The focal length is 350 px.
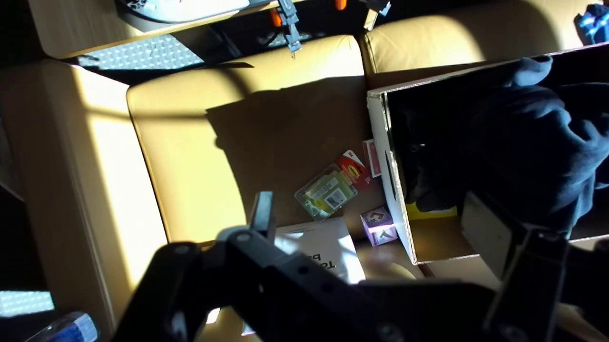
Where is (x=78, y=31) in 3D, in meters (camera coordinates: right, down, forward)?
(-0.365, -0.227, 0.561)

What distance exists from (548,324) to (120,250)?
773mm

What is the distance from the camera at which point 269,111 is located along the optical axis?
33.92 inches

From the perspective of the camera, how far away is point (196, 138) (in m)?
0.876

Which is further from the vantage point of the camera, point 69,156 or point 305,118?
point 305,118

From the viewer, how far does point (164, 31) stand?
0.561 m

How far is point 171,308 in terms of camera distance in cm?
8.4

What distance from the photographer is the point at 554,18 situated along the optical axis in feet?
2.691

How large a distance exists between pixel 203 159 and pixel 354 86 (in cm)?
41.7

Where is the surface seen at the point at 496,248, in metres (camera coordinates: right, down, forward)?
(0.073, 0.029, 0.134)

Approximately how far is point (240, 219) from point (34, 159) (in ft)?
1.439

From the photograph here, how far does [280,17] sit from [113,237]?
1.741 feet

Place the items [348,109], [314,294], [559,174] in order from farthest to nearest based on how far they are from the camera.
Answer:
[348,109] > [559,174] > [314,294]

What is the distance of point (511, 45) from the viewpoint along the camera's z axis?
32.53 inches

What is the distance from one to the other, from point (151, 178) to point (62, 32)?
1.338ft

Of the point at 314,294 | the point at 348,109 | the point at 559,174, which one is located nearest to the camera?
the point at 314,294

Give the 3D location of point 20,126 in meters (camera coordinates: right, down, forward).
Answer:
(-0.504, -0.080, 0.616)

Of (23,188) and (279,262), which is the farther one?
(23,188)

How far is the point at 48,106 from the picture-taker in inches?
24.30

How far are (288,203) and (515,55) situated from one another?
0.648 meters

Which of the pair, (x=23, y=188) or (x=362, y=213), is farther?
(x=362, y=213)

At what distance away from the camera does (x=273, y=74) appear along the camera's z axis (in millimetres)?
854

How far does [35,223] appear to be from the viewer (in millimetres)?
624
